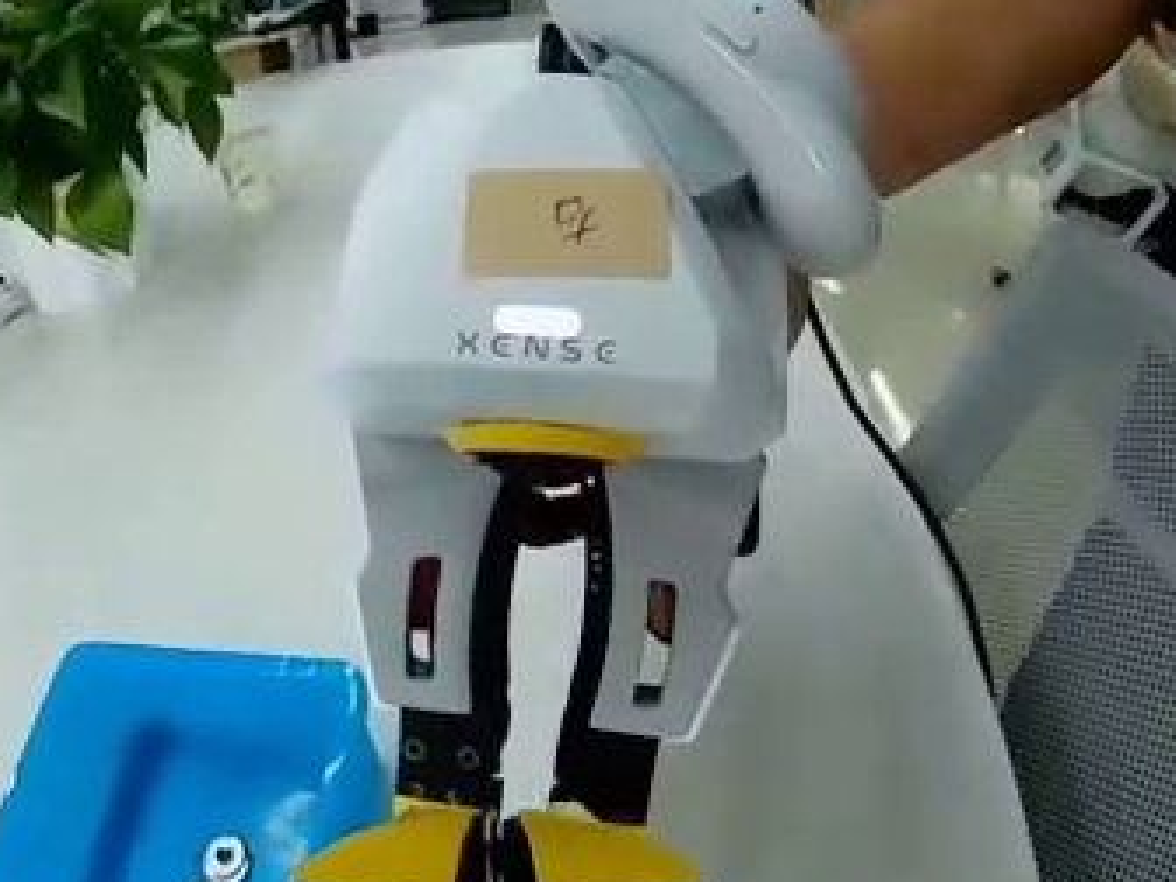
> How long does the tan sticker at 565,225 measure from end to end?
2.7 cm.
> I want to know how far the tan sticker at 565,225 is from the camera.
9.1 cm.
